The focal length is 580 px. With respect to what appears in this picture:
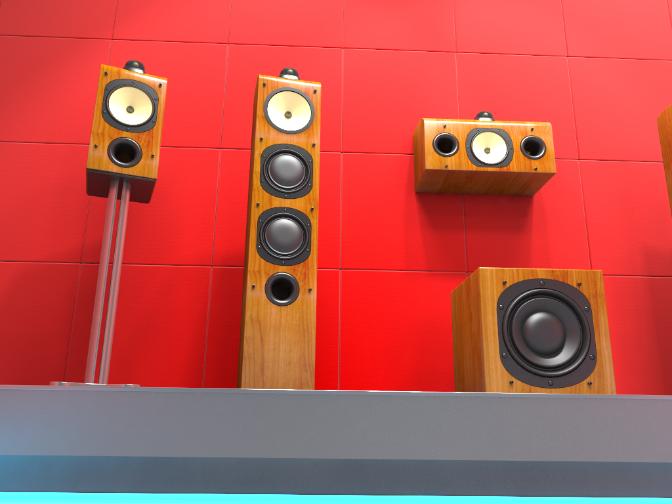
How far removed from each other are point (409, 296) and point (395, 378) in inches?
12.4

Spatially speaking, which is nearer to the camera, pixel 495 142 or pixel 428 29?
pixel 495 142

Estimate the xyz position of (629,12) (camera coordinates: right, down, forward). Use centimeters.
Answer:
(135, -110, 267)

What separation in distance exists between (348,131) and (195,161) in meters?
0.65

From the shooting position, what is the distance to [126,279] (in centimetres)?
223

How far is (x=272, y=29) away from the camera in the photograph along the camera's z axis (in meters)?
2.56

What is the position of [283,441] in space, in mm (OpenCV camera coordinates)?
(-120, 438, 1340)

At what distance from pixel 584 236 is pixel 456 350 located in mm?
857

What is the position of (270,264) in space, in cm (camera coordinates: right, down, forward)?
(-19, 4, 169)

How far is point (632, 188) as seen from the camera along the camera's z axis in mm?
2424

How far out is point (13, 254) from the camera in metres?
2.23

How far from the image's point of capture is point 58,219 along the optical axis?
2282mm

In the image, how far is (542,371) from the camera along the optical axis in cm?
158

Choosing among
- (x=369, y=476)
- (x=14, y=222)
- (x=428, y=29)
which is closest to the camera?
(x=369, y=476)

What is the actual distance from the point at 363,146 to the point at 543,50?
0.95 metres

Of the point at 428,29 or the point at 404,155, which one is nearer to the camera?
the point at 404,155

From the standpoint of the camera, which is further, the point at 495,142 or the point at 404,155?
the point at 404,155

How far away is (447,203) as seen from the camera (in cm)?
237

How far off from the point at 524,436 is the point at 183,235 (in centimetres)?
147

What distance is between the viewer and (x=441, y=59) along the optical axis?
2.56 m

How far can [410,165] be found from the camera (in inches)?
94.9

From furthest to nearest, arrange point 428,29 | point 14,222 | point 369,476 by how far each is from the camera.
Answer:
point 428,29 → point 14,222 → point 369,476

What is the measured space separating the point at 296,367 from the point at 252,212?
472 mm
